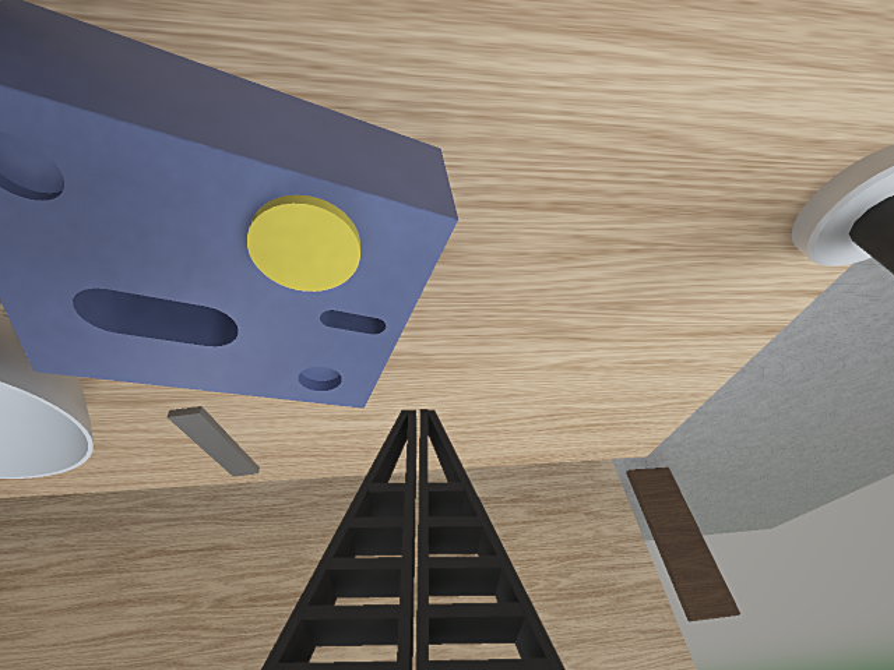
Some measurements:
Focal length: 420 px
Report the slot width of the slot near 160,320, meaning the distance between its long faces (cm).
3.3cm
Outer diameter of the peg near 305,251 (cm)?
4.9cm
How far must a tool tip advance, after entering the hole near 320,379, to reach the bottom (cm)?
0.8cm
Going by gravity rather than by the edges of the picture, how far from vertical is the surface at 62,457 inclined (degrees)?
24°
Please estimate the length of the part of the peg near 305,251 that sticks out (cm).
0.7cm
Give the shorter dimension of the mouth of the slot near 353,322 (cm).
1.4cm
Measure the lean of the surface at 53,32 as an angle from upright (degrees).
0°
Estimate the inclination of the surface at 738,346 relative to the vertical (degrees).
90°
